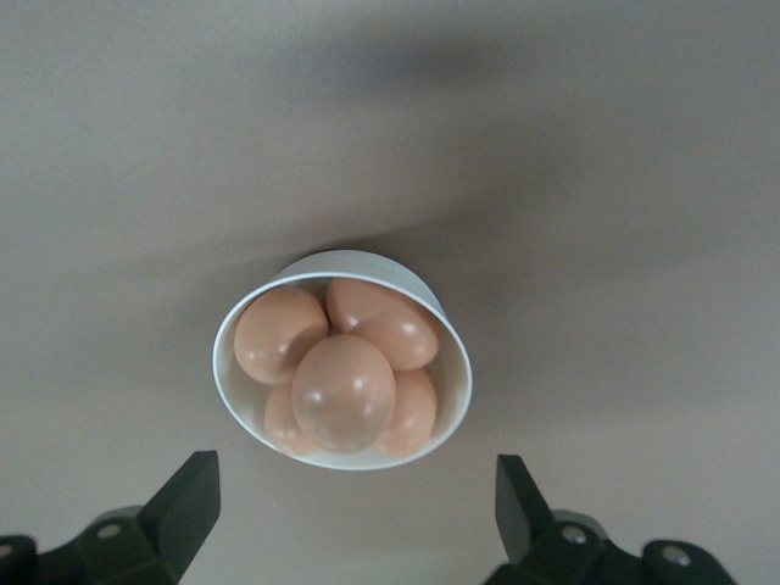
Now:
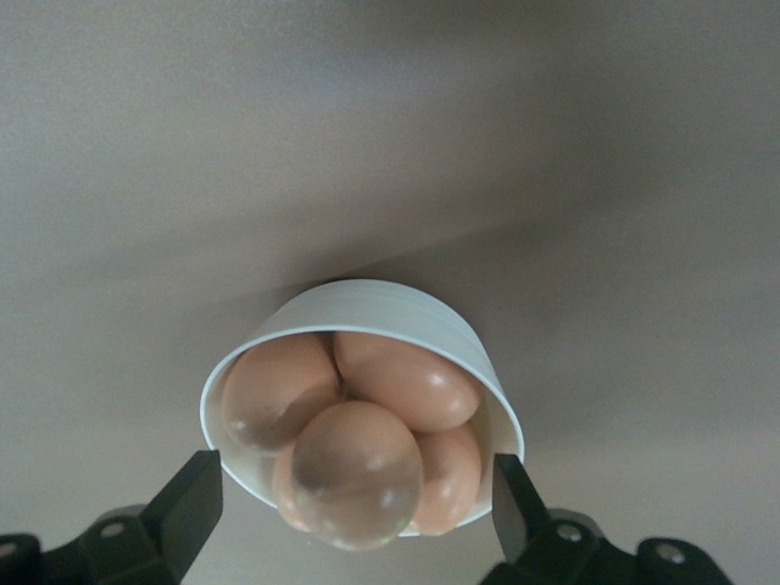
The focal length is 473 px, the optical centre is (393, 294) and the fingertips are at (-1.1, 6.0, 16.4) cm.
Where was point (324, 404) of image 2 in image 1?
[318, 339]
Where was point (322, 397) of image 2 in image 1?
[316, 336]
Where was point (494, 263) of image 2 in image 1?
[450, 243]
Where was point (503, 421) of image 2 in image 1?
[457, 367]
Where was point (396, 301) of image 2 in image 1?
[377, 263]
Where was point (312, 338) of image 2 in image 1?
[309, 289]
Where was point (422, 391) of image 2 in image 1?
[395, 332]
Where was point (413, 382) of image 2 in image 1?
[389, 324]
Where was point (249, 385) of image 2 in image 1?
[258, 324]
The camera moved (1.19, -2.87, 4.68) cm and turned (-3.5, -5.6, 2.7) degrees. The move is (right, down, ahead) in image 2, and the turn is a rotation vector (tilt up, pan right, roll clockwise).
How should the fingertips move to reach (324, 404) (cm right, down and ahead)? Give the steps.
Match in image 1: (318, 339)
Lens distortion: small
With the camera's turn undone = (318, 339) rotated by (3.5, 5.6, -2.7) degrees = (367, 312)
Shift in y = 312 - 404 = -92 px
Pixels from centre = 312 - 294 = 18 px
Depth = (focal length × move down - pixels from centre × move ahead) / shift = (473 × (-2.87) - 18 × 4.68) / (-92) = (-1357.51 - 84.24) / (-92) = -1441.75 / (-92) = 15.7 cm
Right of the camera = (x - centre x) × depth / focal length = (324 - 393) × 15.7 / 473 = -2.3 cm
Down from the camera = (y - centre y) × depth / focal length = (404 - 294) × 15.7 / 473 = 3.7 cm
Offset = (right, down, depth) - fingertips = (-2.3, 3.7, 15.7) - (-1.1, 6.0, 16.4) = (-1.2, -2.3, -0.7) cm
Would closing now pinch that exact spot? no
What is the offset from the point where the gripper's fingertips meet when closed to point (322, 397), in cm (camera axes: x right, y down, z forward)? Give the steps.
Match in image 1: (316, 336)
Lens distortion: small
With the camera's turn undone = (316, 336) rotated by (3.5, 5.6, -2.7) degrees = (364, 309)
Shift in y = 309 - 397 = -88 px
Pixels from centre = 309 - 294 = 15 px
Depth = (focal length × move down - pixels from centre × move ahead) / shift = (473 × (-2.87) - 15 × 4.68) / (-88) = (-1357.51 - 70.2) / (-88) = -1427.71 / (-88) = 16.2 cm
Right of the camera = (x - centre x) × depth / focal length = (322 - 393) × 16.2 / 473 = -2.4 cm
Down from the camera = (y - centre y) × depth / focal length = (397 - 294) × 16.2 / 473 = 3.5 cm
Offset = (right, down, depth) - fingertips = (-2.4, 3.5, 16.2) - (-1.1, 6.0, 16.4) = (-1.3, -2.5, -0.2) cm
Would closing now pinch that exact spot? no
